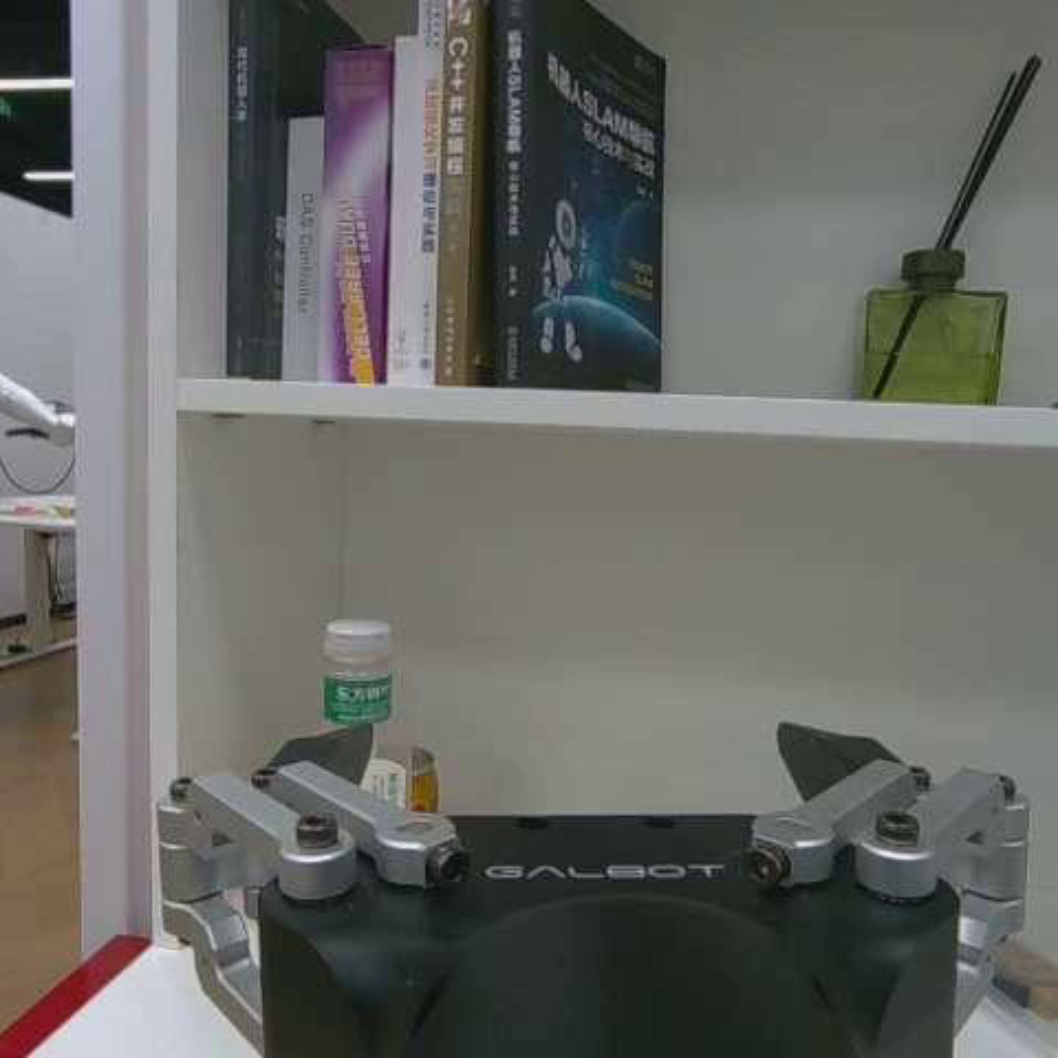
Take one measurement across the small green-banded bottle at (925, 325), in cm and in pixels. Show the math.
Real size ≈ 8.8 cm
Opposite edges: (868, 321), (1004, 331)
Apparent size = sqrt((1004 - 868)^2 + (331 - 321)^2) = 136 px
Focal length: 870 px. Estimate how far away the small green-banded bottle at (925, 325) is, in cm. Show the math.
Distance = focal length * real size / apparent size = 870 * 8.8 / 136 = 56.3 cm
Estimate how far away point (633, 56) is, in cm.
59.6
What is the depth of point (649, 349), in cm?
63.1
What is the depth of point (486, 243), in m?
0.497
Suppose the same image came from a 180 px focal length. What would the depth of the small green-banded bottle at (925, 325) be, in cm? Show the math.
Distance = focal length * real size / apparent size = 180 * 8.8 / 136 = 11.6 cm
